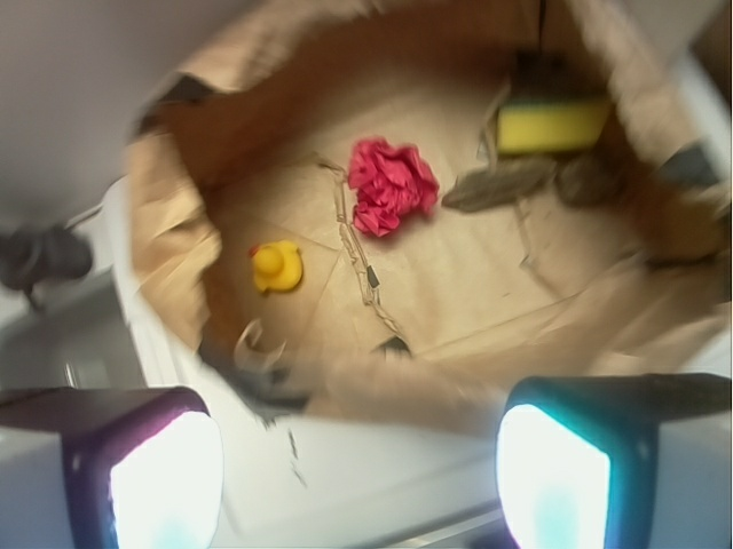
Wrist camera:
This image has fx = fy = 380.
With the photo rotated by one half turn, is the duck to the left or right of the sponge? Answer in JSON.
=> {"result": "right"}
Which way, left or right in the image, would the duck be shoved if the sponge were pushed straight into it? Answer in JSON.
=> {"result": "left"}
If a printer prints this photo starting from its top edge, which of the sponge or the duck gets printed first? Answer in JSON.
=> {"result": "the sponge"}
